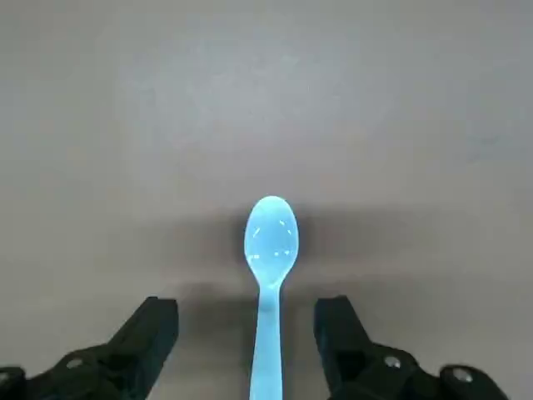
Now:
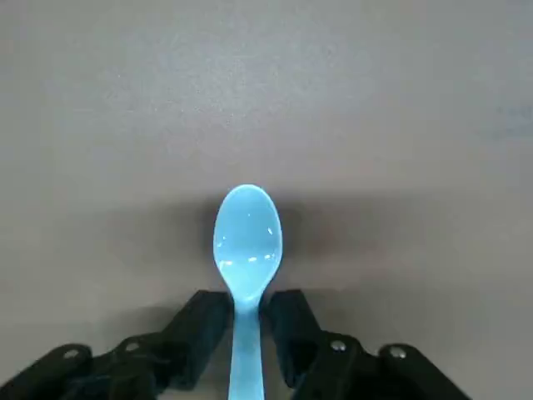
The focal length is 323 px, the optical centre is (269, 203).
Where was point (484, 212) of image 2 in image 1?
[460, 221]
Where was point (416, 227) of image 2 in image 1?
[405, 232]
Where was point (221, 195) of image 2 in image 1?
[249, 207]
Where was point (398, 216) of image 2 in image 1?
[390, 223]
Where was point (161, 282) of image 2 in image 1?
[201, 272]
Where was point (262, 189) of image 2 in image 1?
[284, 199]
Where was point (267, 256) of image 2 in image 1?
[287, 251]
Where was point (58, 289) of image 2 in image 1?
[121, 276]
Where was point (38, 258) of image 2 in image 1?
[107, 251]
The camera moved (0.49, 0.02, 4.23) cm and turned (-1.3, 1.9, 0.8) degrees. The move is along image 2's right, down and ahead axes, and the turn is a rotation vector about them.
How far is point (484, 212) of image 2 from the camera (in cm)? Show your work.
In image 1: (460, 221)
Lens distortion: small
Without the rotation = (460, 221) rotated by (1.3, -1.9, -0.8) degrees = (446, 211)
Shift in x = 446 − 484 = -38 px
Pixels from centre = 446 − 269 = 177 px
Depth = (focal length × move right − pixels from centre × move ahead) / shift = (323 × 0.49 − 177 × 4.23) / (-38) = (158.27 − 748.71) / (-38) = -590.44 / (-38) = 15.5 cm
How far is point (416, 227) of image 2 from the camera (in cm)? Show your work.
In image 1: (405, 232)
Lens distortion: small
Without the rotation = (405, 232) rotated by (1.3, -1.9, -0.8) degrees = (393, 222)
Shift in x = 393 − 416 = -23 px
Pixels from centre = 393 − 269 = 124 px
Depth = (focal length × move right − pixels from centre × move ahead) / shift = (323 × 0.49 − 124 × 4.23) / (-23) = (158.27 − 524.52) / (-23) = -366.25 / (-23) = 15.9 cm
